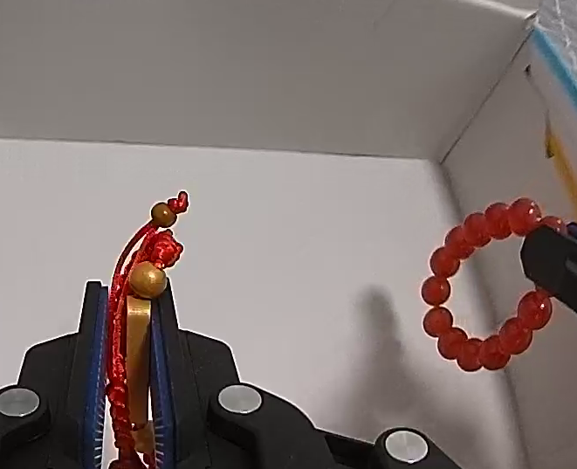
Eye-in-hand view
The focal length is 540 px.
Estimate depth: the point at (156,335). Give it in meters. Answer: 0.096 m
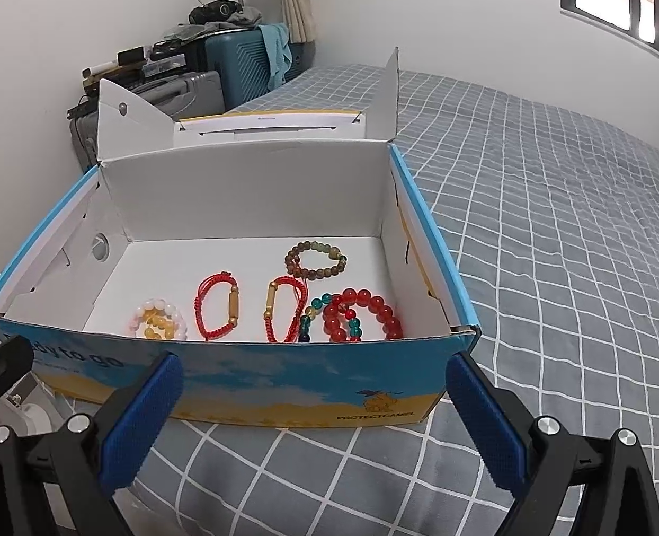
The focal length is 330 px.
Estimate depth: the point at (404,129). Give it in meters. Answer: 0.724 m
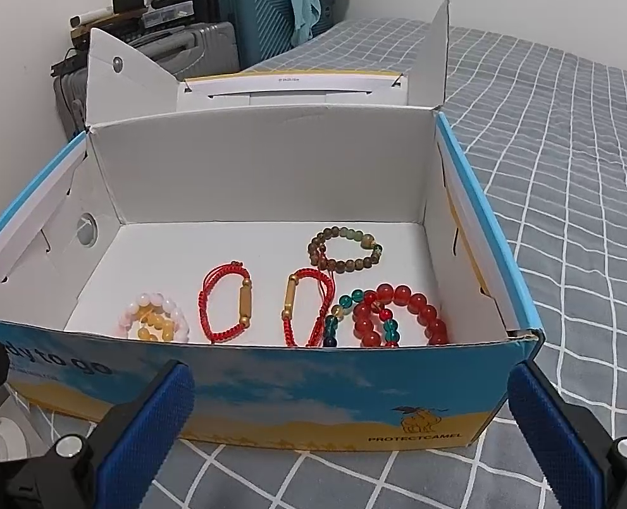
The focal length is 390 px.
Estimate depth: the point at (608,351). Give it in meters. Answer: 0.230 m
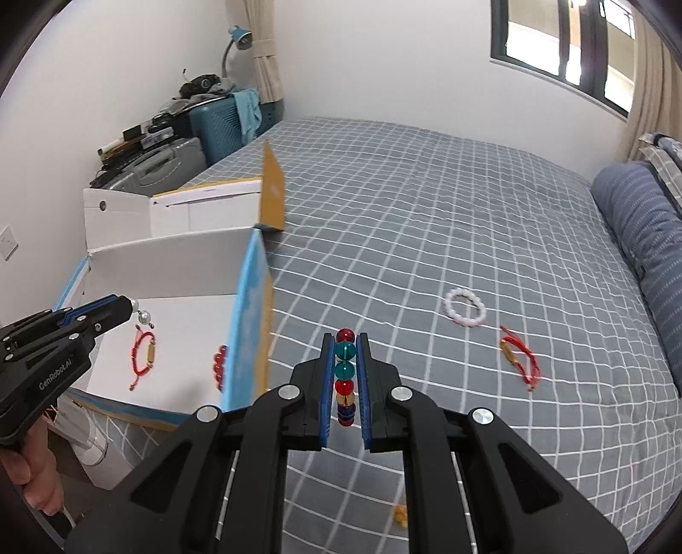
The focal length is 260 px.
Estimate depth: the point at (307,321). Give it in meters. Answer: 0.350 m
